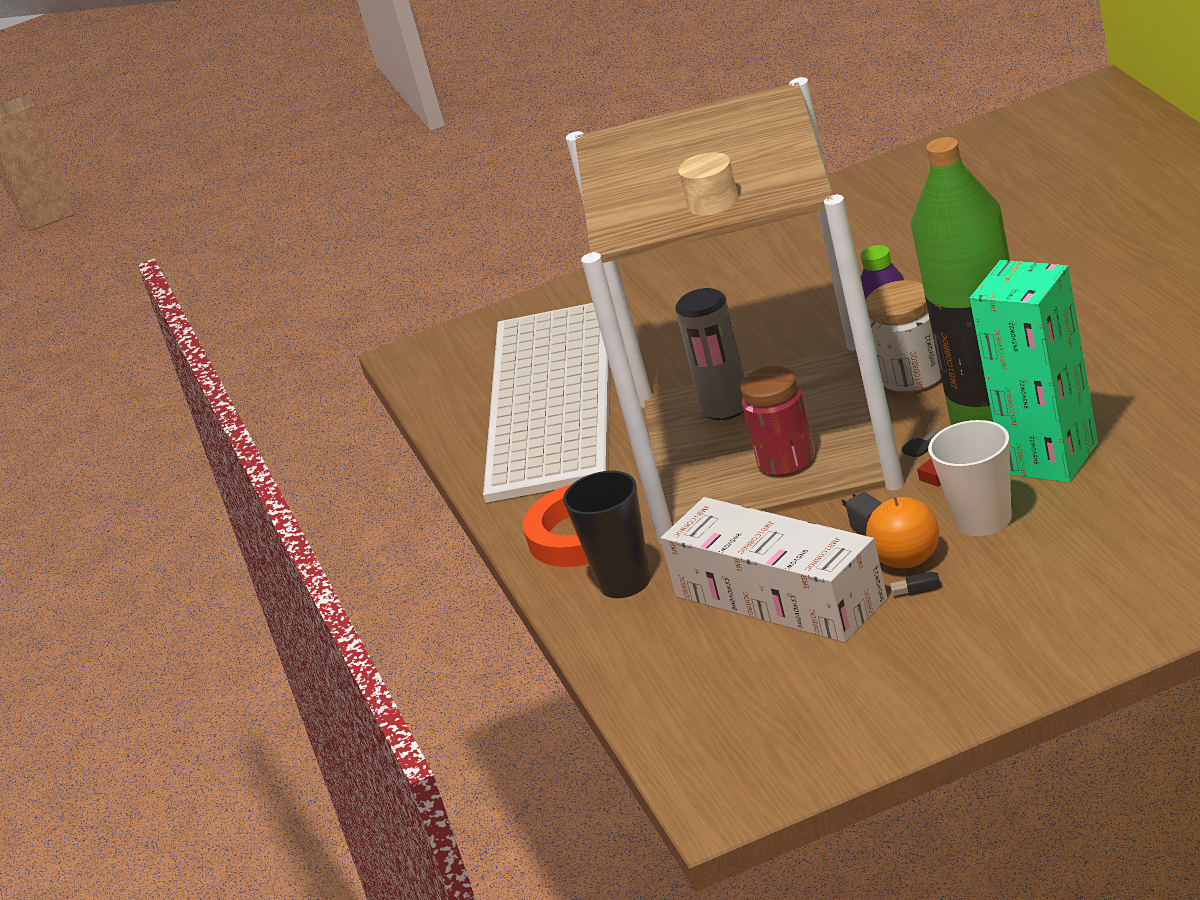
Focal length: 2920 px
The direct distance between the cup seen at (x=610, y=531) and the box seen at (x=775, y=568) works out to 0.6 feet.
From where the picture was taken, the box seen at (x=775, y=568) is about 8.8 feet away.
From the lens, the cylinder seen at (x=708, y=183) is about 8.9 feet away.
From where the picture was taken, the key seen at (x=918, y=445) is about 9.6 feet away.
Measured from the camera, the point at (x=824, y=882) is 12.5 feet away.
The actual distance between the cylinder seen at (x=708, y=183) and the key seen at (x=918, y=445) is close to 1.3 feet.
